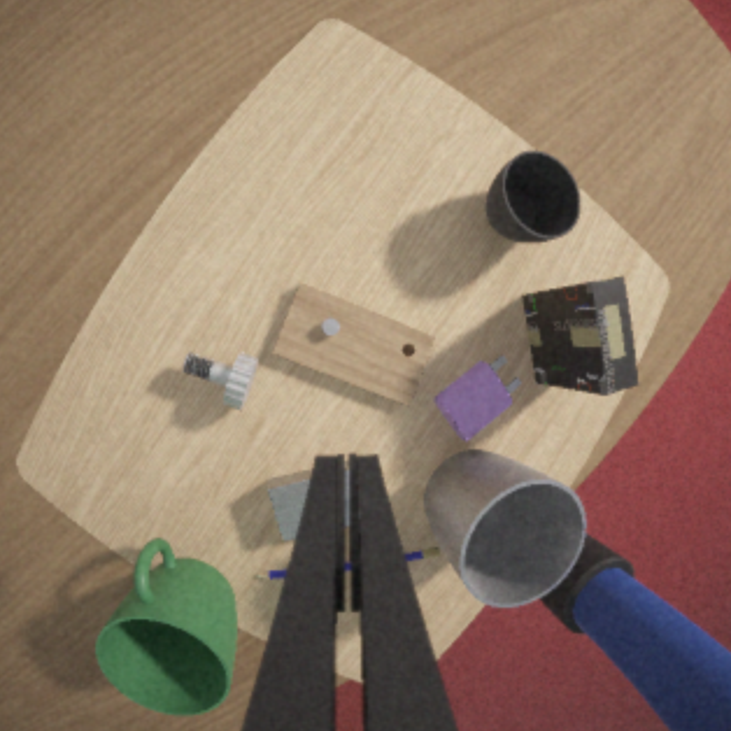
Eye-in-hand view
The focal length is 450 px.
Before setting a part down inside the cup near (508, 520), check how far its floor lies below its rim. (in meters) 0.095
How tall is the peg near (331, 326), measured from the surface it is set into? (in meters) 0.008
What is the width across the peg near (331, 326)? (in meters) 0.012
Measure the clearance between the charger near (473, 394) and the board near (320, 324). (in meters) 0.016
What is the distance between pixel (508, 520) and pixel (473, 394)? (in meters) 0.116
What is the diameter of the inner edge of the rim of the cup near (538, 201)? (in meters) 0.062
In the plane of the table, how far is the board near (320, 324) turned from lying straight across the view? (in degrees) 22
